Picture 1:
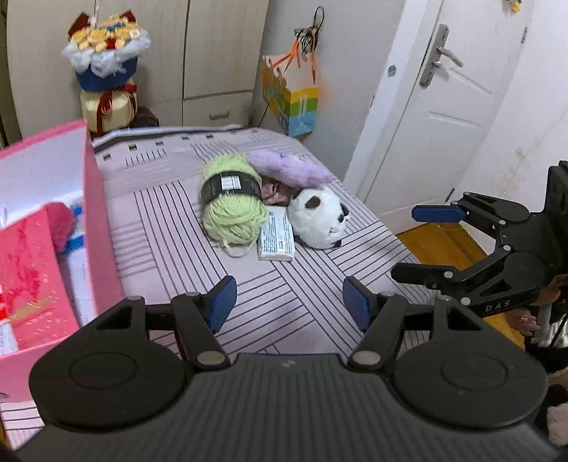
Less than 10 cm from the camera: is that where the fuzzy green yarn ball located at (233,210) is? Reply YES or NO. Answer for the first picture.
NO
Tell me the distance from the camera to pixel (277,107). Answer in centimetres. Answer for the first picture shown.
Pixel (277,107) has a depth from the camera of 86.9 cm.
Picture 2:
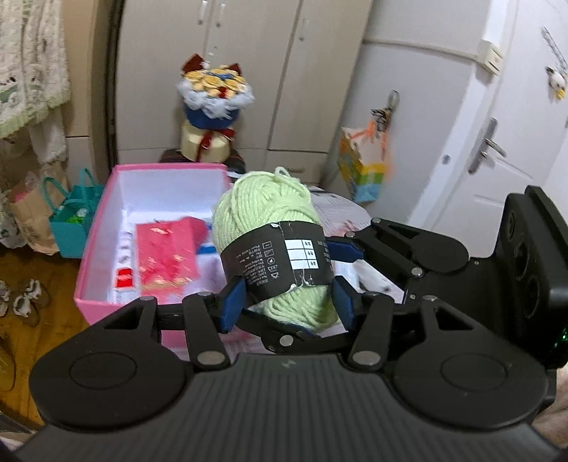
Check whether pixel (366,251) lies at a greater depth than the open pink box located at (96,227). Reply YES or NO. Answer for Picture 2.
NO
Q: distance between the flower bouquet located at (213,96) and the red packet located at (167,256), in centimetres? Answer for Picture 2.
The distance of the flower bouquet located at (213,96) from the red packet located at (167,256) is about 59.8 cm.
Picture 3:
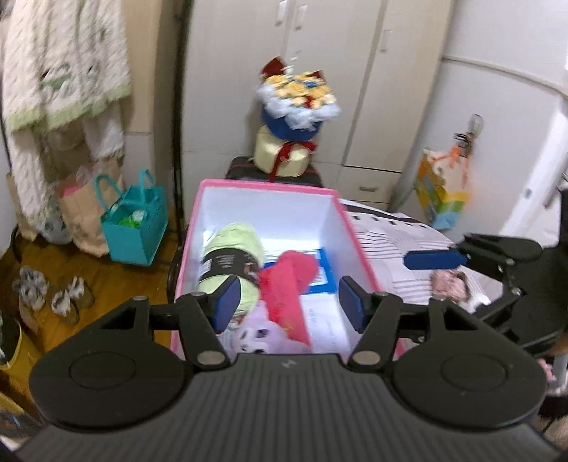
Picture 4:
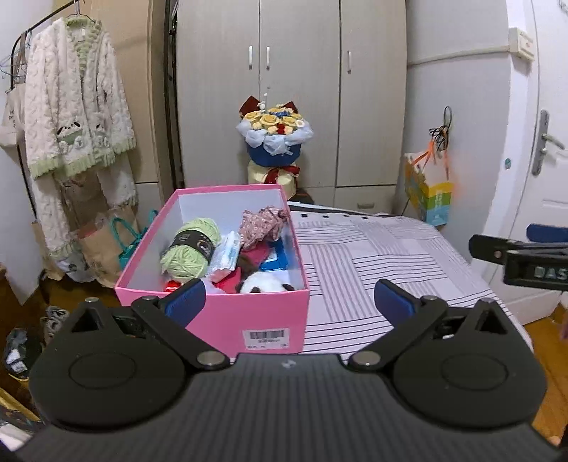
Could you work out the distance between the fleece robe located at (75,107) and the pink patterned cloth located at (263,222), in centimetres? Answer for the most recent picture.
The pink patterned cloth located at (263,222) lies at a distance from the fleece robe located at (75,107) of about 91.0 cm.
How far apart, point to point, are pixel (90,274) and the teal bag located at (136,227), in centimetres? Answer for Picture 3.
The distance of pixel (90,274) from the teal bag located at (136,227) is about 52.5 cm.
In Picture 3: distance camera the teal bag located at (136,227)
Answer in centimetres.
Relative to the camera, the teal bag located at (136,227) sits at a depth of 82.1 cm.
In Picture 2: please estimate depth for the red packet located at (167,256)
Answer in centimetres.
The distance from the camera to the red packet located at (167,256) is 35.7 cm.
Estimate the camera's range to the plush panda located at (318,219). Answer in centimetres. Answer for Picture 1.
From the look of it, the plush panda located at (318,219) is 31.1 cm from the camera.
